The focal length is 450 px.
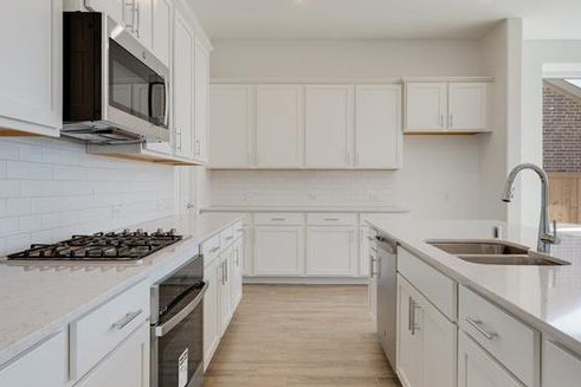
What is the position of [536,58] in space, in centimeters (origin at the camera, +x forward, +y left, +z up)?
(542, -305, 167)

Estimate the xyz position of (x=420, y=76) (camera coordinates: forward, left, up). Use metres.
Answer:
(5.30, -1.57, 1.41)

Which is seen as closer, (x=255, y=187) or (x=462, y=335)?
(x=462, y=335)

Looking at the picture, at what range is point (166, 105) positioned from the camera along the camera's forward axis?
244 centimetres

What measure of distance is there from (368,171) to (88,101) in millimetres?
4184

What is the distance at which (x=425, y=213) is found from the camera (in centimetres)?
547

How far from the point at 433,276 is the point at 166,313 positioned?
105 centimetres

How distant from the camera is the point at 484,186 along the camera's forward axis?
526 centimetres

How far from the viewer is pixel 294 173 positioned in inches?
215

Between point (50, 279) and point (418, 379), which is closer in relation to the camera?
point (50, 279)

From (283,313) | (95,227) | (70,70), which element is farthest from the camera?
(283,313)

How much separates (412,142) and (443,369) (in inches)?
162

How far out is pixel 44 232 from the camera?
198 centimetres

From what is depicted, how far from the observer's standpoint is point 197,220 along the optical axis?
338cm

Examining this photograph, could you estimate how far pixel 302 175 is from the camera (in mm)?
5456

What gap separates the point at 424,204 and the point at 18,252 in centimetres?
459

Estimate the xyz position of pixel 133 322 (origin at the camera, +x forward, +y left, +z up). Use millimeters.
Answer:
(1430, 496, -406)

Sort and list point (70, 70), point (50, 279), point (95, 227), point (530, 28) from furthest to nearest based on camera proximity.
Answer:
point (530, 28), point (95, 227), point (70, 70), point (50, 279)

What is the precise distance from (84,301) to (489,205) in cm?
491

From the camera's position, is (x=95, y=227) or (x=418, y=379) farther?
(x=95, y=227)

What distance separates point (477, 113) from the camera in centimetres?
503

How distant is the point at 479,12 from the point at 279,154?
2590 millimetres

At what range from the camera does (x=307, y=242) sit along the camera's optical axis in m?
5.04
